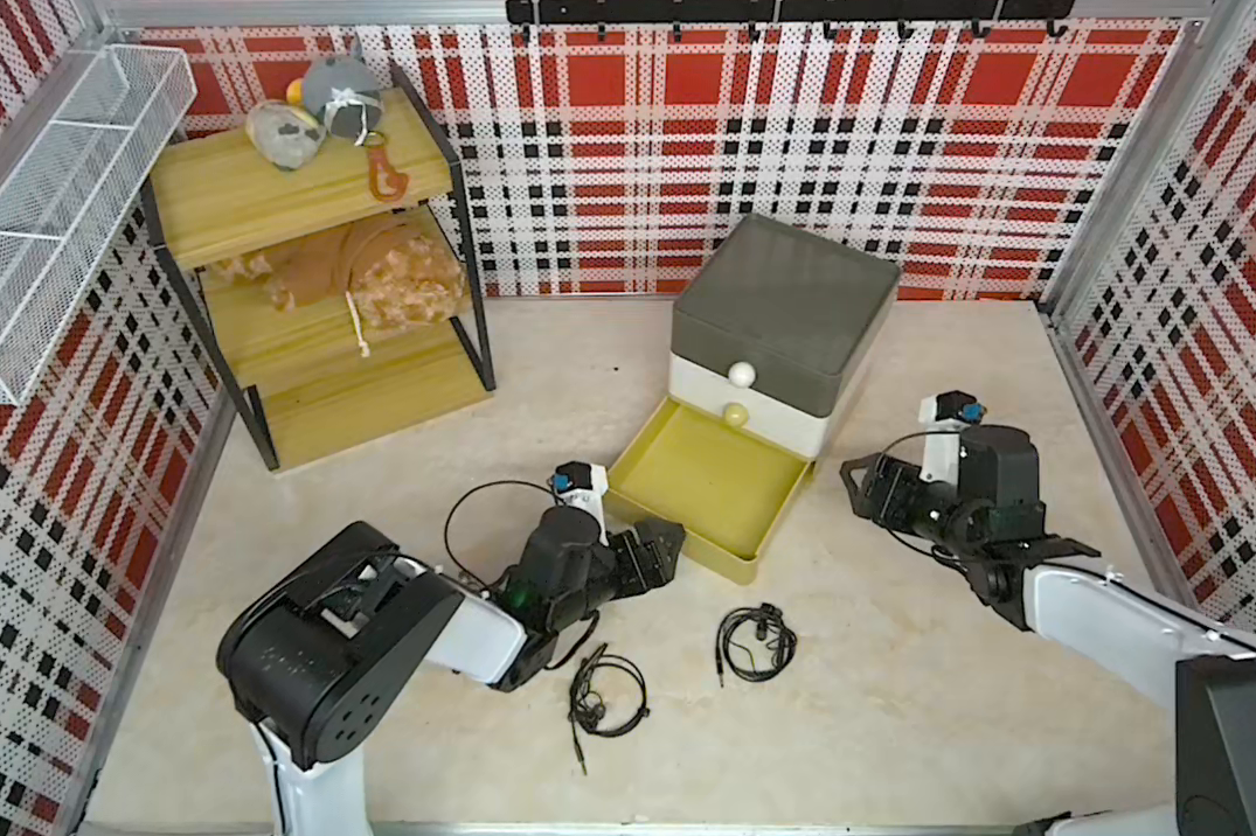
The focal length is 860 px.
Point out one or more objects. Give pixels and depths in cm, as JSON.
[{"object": "wooden three-tier shelf", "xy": [331, 309], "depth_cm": 96.8}, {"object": "brown plush toy", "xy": [396, 272], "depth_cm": 89.9}, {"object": "orange carabiner clip", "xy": [397, 187], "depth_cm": 86.8}]
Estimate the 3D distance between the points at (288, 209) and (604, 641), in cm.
54.8
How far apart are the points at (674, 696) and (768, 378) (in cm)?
34.6
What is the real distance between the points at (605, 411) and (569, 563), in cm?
38.6
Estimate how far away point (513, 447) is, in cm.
108.5
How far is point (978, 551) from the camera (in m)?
0.706
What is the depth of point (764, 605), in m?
0.940
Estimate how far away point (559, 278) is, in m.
1.281
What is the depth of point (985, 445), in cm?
71.6
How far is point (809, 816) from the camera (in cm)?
80.6
